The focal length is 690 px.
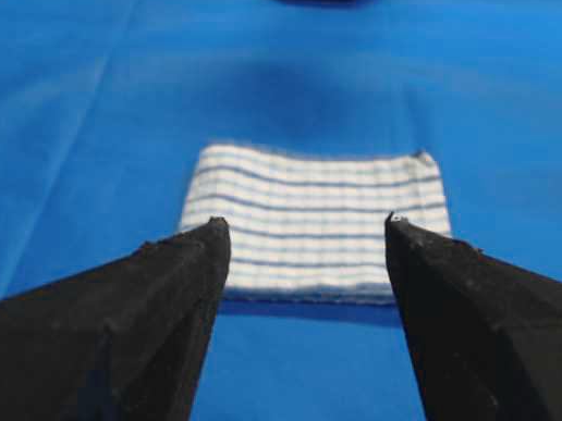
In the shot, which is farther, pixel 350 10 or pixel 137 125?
pixel 350 10

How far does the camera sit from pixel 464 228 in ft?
1.564

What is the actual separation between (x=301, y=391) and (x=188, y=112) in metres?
0.282

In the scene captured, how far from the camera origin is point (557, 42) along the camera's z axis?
2.176ft

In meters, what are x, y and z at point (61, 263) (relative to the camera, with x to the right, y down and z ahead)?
(-0.143, 0.035, 0.454)

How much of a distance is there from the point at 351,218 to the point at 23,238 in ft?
0.732

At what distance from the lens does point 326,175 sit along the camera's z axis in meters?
0.513

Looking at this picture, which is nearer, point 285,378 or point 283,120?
point 285,378

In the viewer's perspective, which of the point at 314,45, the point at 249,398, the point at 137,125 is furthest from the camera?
the point at 314,45

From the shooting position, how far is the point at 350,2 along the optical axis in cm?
72.7

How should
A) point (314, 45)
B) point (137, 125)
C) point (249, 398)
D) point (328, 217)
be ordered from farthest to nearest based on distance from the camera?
point (314, 45)
point (137, 125)
point (328, 217)
point (249, 398)

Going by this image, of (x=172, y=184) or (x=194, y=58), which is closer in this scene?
(x=172, y=184)

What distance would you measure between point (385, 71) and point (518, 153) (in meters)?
0.153

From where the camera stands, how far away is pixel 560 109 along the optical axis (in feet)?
1.914

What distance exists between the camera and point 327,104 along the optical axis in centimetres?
58.9

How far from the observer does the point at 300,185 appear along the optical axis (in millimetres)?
505

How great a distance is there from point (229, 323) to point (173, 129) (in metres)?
0.203

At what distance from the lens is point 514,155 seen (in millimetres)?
537

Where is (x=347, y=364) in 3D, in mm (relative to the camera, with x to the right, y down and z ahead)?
(39, 89, 399)

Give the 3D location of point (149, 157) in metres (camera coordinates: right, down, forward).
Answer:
(-0.101, -0.041, 0.537)

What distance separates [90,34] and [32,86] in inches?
3.95

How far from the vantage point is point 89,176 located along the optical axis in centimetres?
51.9

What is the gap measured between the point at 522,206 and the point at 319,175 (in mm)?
147
